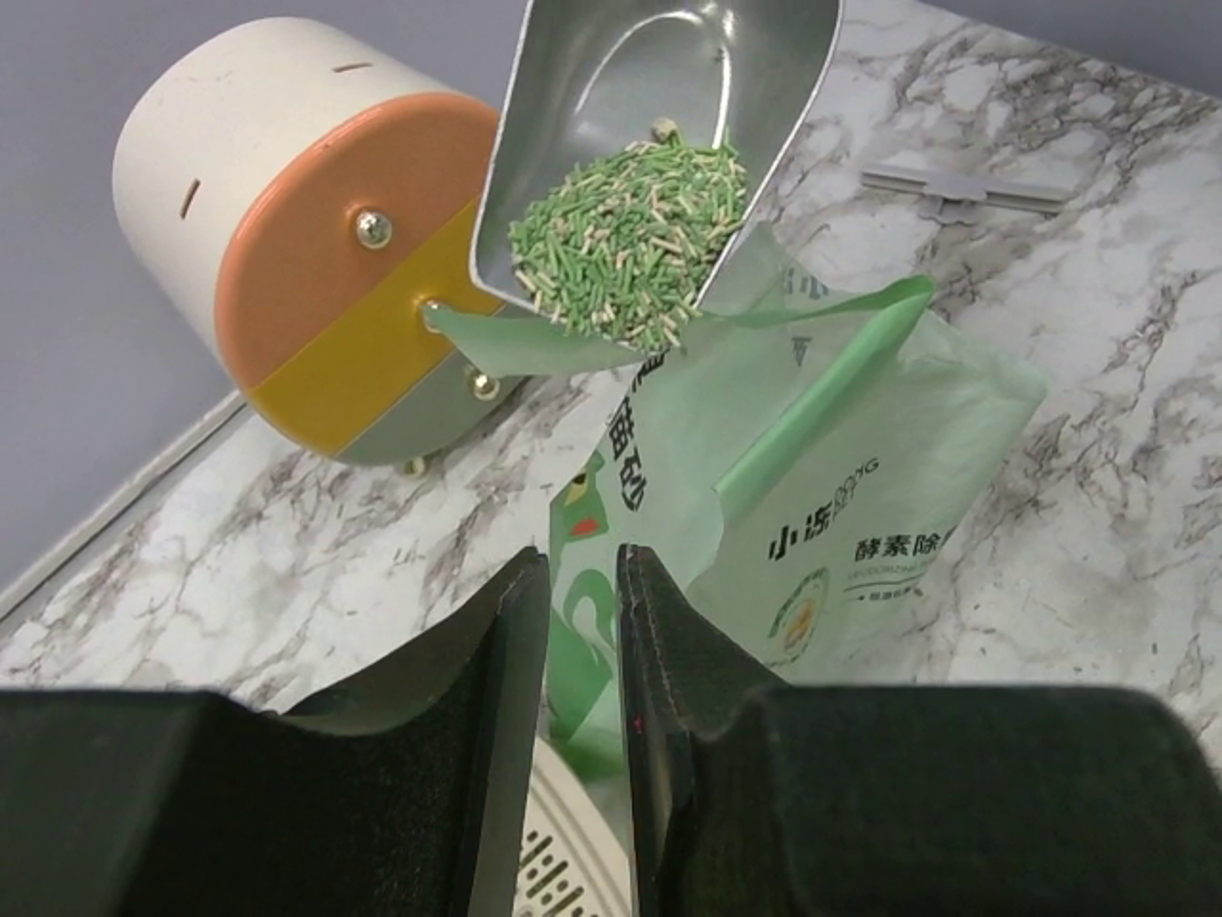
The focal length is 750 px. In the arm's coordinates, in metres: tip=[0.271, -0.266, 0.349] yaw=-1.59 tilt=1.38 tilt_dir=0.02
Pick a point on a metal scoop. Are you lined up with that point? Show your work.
Metal scoop: pixel (728, 67)
Where the gripper would land if it went straight down: (736, 768)
Gap right in the image: about 0.042 m
Gap up in the image: about 0.158 m
Image right, in the arm's axes = (cos(yaw), sin(yaw)) = (cos(-1.59), sin(-1.59)) = (-0.019, -1.000)
Image up, in the arm's axes = (-sin(yaw), cos(yaw)) = (1.000, -0.019)
Move = gap right * image right + gap up * image up = 0.042 * (-0.019, -1.000) + 0.158 * (1.000, -0.019) = (0.157, -0.045) m
New position = tip + move = (0.271, -0.266) + (0.157, -0.045) = (0.428, -0.311) m
Distance to move = sqrt(0.157^2 + (-0.045)^2) = 0.163 m
Lined up (within 0.02 m)? 0.163 >= 0.02, so no
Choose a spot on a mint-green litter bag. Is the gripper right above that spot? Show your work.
Mint-green litter bag: pixel (795, 457)
Where the gripper would land if it went straight down: (736, 768)
Gap right in the image: about 0.046 m
Gap up in the image: about 0.046 m
Image right, in the arm's axes = (cos(yaw), sin(yaw)) = (cos(-1.59), sin(-1.59)) = (-0.019, -1.000)
Image up, in the arm's axes = (-sin(yaw), cos(yaw)) = (1.000, -0.019)
Move = gap right * image right + gap up * image up = 0.046 * (-0.019, -1.000) + 0.046 * (1.000, -0.019) = (0.045, -0.047) m
New position = tip + move = (0.271, -0.266) + (0.045, -0.047) = (0.316, -0.313) m
Distance to move = sqrt(0.045^2 + (-0.047)^2) = 0.065 m
Lined up (within 0.02 m)? 0.065 >= 0.02, so no
